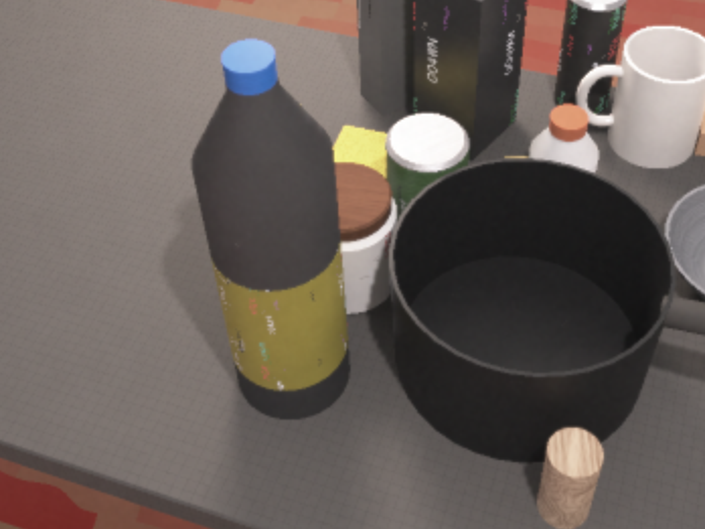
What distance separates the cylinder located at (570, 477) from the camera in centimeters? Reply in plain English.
The cylinder located at (570, 477) sits 64.7 cm from the camera.
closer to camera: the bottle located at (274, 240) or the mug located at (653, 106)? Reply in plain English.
Comparing how far the bottle located at (274, 240) and the mug located at (653, 106) are from the camera, the nearer is the bottle.
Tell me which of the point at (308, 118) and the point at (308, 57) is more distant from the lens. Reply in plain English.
Checking the point at (308, 118) against the point at (308, 57), the farther from the camera turns out to be the point at (308, 57).
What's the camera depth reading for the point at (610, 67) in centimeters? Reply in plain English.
Measured from the camera, the point at (610, 67) is 87.7 cm away.
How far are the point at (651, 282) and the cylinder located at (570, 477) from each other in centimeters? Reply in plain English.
The real-world distance between the point at (651, 282) and the cylinder located at (570, 477) is approximately 17.8 cm.
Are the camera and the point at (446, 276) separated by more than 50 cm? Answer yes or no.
Yes
